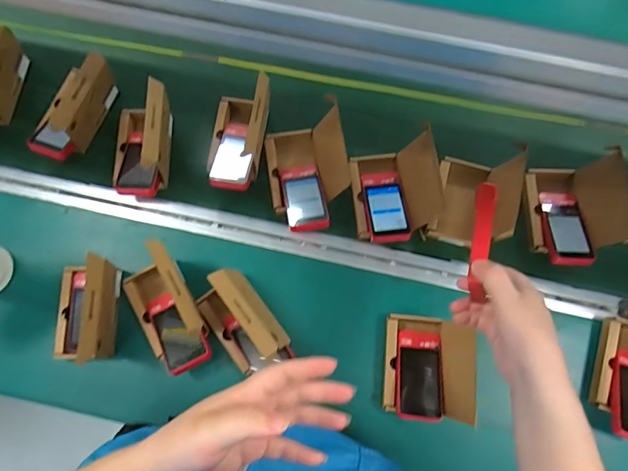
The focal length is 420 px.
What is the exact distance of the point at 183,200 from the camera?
0.718 meters

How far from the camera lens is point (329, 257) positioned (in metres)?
0.691

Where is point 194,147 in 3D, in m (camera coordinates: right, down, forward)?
(-0.207, -0.152, 0.729)

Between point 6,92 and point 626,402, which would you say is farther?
point 6,92

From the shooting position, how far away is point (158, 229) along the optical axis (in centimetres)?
68.9

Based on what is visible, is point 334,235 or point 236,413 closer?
point 236,413

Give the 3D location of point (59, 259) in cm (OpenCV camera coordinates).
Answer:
(-41.2, 4.0, 68.1)

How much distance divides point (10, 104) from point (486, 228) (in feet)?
2.665

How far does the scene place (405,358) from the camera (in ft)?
2.575

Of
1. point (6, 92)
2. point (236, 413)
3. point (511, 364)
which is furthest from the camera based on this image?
point (6, 92)

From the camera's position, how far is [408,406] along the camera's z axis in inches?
30.09

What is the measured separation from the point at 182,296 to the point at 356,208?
0.995ft

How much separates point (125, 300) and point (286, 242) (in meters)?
0.268

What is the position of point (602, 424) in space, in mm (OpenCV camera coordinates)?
(430, 282, 628)

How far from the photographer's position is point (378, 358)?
63.9 centimetres

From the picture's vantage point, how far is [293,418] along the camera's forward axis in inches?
13.94

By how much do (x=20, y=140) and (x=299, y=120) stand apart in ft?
1.559

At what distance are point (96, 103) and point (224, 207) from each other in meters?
0.274

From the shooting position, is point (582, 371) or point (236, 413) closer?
point (236, 413)

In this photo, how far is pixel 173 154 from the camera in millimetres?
729

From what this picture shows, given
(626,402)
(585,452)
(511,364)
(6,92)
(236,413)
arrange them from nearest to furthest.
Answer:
1. (236,413)
2. (585,452)
3. (511,364)
4. (626,402)
5. (6,92)

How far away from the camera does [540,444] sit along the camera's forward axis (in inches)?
13.55

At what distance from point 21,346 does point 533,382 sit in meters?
0.750
